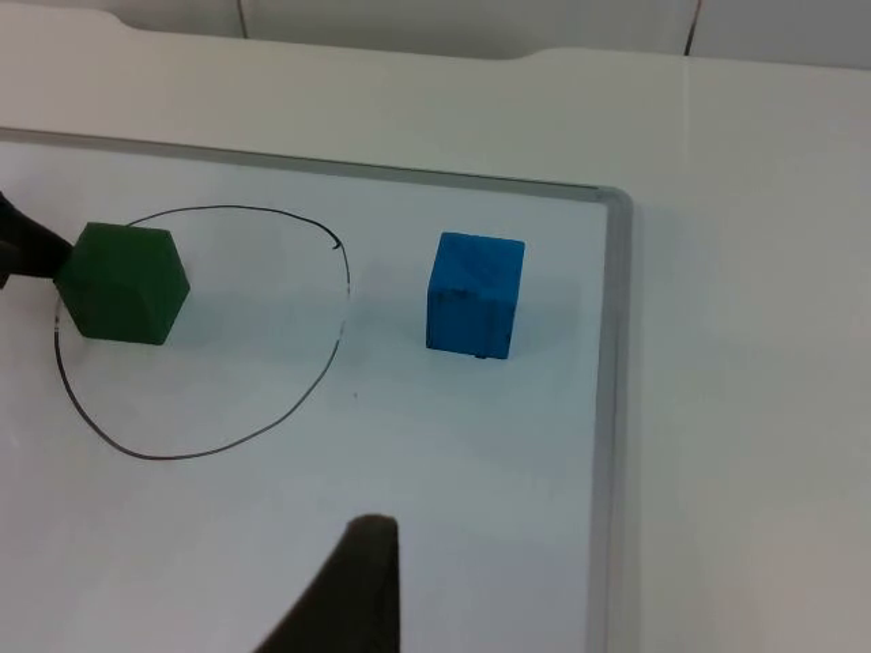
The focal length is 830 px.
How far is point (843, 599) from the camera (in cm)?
39.8
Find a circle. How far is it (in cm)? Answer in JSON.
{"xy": [327, 355], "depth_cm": 49.4}
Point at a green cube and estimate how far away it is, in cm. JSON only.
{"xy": [121, 285], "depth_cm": 45.9}
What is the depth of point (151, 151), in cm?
62.7
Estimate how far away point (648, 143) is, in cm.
64.1
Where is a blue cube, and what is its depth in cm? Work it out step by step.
Location: (475, 293)
Endpoints: (463, 352), (482, 237)
Size in the image = √((482 − 463)² + (352 − 237)²) = 117 px
Actual size ≈ 6.9 cm
Distance from the camera = focal length × actual size / size in the image = 830 × 6.9 / 117 = 48.9 cm
